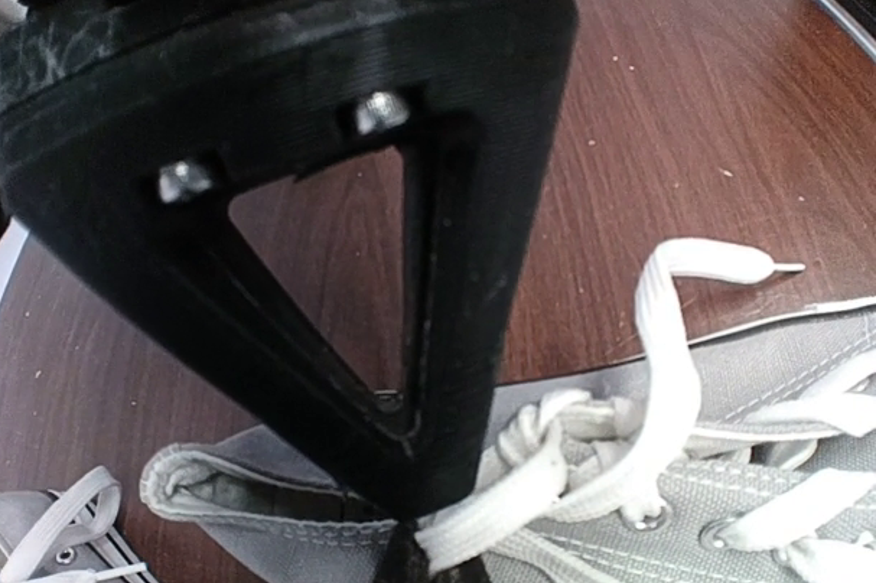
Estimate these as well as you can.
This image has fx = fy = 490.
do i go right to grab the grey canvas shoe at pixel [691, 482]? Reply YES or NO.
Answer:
YES
